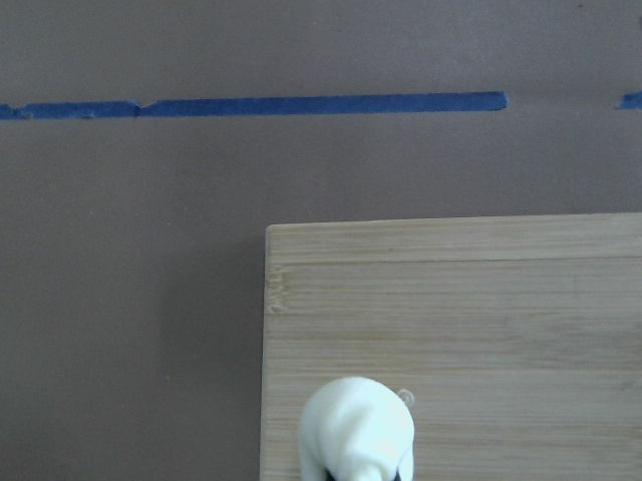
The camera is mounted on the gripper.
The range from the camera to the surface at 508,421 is 19.1 cm.
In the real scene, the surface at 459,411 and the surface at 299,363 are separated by 7.1 cm, point to point.
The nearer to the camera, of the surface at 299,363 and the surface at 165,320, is the surface at 299,363.
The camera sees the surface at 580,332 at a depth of 19.4 cm.
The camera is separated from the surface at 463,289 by 20.3 cm.
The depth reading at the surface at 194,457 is 22.3 cm.
